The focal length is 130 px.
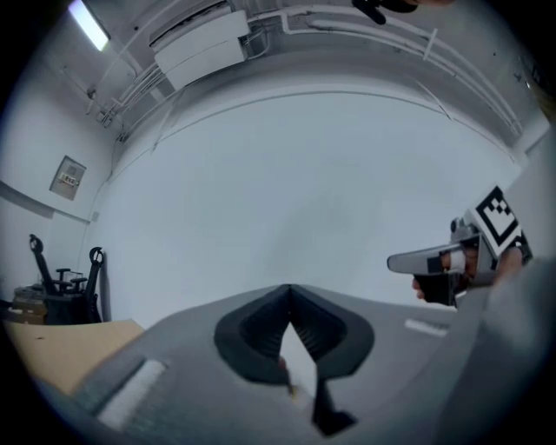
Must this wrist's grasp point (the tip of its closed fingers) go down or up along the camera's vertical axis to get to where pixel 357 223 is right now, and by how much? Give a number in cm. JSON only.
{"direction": "up", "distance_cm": 4.2}

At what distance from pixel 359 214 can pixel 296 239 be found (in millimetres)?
221

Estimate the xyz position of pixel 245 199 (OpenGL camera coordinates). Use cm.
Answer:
(-14.2, 7.9, -48.5)

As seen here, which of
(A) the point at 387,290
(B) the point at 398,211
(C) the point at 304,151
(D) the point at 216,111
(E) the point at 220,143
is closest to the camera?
(A) the point at 387,290

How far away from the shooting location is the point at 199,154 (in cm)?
62.9

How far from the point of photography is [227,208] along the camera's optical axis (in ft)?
1.60

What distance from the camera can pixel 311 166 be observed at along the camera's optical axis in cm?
47.5

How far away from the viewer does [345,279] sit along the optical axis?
348 mm

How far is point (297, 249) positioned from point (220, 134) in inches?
30.06

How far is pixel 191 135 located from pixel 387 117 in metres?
1.24

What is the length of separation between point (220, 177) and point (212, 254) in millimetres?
334

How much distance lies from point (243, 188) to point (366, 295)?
56.5cm

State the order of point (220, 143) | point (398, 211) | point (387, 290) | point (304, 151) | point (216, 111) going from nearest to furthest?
1. point (387, 290)
2. point (398, 211)
3. point (304, 151)
4. point (220, 143)
5. point (216, 111)

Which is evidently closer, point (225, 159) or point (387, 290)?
point (387, 290)

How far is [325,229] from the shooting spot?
0.40m

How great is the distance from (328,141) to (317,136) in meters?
0.06

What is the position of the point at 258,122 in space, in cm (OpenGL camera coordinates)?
(-13.2, 52.8, -61.0)

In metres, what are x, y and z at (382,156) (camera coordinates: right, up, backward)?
(0.415, 0.268, -0.437)

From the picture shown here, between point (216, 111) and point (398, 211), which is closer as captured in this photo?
point (398, 211)

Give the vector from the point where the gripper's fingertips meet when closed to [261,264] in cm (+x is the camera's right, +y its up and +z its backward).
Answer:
(-7.5, -8.9, -29.6)

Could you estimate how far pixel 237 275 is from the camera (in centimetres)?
41.0

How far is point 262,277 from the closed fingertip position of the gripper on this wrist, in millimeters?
320

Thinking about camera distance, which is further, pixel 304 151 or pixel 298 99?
pixel 298 99

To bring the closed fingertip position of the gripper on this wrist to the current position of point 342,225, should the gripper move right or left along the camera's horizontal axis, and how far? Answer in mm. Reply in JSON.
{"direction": "right", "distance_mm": 182}

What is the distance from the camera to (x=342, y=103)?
1.851ft

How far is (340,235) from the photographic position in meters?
0.39

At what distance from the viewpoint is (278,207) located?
451mm
